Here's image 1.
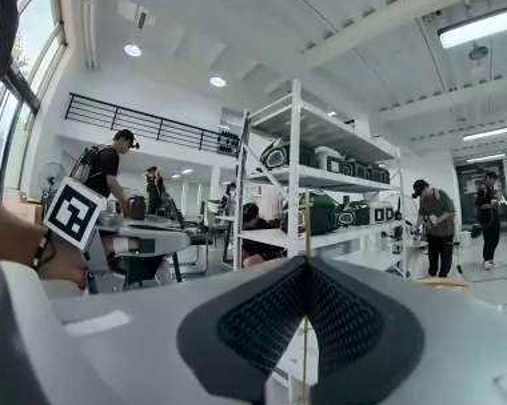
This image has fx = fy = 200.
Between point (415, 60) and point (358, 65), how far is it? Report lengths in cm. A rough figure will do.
71 cm.
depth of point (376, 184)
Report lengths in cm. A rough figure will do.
161 cm.
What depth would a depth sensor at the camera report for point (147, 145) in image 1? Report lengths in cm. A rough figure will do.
593 cm.
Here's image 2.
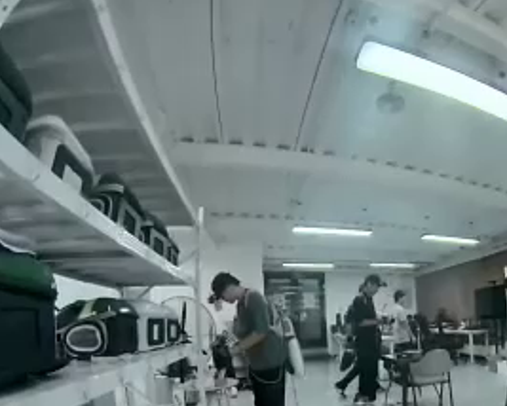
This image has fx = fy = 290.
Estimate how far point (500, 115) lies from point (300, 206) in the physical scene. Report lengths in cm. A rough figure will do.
308 cm.
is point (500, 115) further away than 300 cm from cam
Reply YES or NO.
NO.
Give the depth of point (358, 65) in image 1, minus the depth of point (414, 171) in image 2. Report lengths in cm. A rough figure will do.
-131 cm.
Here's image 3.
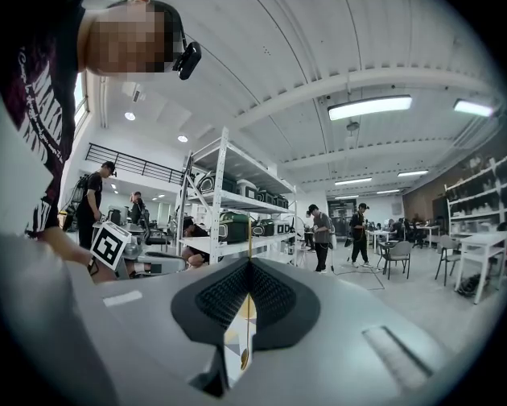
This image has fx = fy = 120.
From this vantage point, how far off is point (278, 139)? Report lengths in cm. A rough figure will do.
231 cm.
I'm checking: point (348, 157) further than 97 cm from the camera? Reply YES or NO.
YES.
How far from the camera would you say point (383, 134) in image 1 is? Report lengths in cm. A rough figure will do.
288 cm.
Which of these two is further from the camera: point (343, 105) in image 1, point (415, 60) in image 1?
Point (343, 105) in image 1.
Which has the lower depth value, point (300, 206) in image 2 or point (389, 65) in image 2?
Point (389, 65) in image 2.
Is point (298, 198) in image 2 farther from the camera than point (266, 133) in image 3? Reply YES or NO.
YES.
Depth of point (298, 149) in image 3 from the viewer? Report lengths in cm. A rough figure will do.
259 cm.
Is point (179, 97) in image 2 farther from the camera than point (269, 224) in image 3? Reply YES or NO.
YES.
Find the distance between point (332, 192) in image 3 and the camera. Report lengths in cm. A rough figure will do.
485 cm.
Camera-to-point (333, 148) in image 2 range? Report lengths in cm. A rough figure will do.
303 cm.
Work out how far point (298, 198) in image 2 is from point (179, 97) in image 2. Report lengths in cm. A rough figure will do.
214 cm.
